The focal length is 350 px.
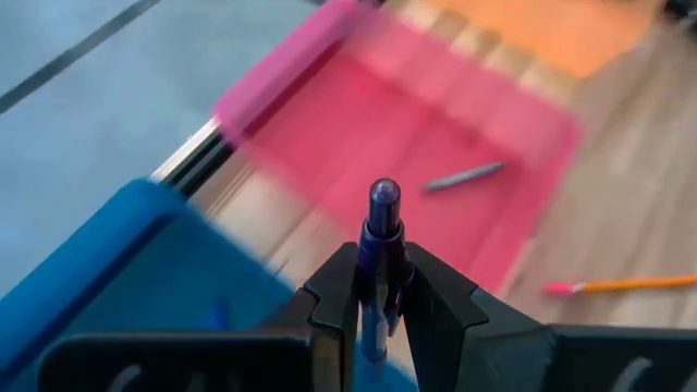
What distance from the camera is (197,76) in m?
1.471

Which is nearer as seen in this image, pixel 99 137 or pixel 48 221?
pixel 48 221

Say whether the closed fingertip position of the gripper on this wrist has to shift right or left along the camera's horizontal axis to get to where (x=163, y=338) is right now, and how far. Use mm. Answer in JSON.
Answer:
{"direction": "left", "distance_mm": 29}

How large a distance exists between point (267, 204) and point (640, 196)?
14.27 inches

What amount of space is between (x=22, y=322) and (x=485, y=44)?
502mm

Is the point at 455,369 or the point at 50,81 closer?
the point at 455,369

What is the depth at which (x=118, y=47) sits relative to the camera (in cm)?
151.6

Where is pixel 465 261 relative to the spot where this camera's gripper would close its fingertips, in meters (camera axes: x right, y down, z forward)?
(0.092, 0.037, 0.205)

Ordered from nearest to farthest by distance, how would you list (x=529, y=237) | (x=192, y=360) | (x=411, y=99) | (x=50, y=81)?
(x=192, y=360) < (x=529, y=237) < (x=411, y=99) < (x=50, y=81)

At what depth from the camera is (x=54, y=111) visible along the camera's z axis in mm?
1378

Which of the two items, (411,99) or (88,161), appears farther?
(88,161)

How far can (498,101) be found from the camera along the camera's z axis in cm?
32.9

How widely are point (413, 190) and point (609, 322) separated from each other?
7.87 inches

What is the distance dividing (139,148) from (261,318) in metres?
1.302

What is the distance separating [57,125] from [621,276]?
69.44 inches

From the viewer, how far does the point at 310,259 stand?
1.006ft

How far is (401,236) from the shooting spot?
0.080m

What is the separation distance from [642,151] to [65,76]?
1.894 m

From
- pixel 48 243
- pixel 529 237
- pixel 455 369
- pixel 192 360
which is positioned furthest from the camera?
pixel 48 243

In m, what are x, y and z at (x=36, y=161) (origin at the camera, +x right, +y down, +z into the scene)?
(-1.161, -0.140, 1.288)

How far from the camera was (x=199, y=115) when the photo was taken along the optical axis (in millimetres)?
1393

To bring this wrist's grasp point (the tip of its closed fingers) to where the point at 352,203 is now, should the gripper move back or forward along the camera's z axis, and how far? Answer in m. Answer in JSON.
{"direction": "forward", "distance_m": 0.218}

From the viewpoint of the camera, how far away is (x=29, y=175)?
1.262 metres

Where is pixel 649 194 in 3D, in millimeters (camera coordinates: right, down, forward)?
(295, -5, 344)

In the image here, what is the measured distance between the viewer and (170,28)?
1.569m

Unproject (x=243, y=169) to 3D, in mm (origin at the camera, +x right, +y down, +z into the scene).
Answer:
(-103, -29, 337)

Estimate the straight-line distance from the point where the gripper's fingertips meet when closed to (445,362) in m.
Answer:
0.045
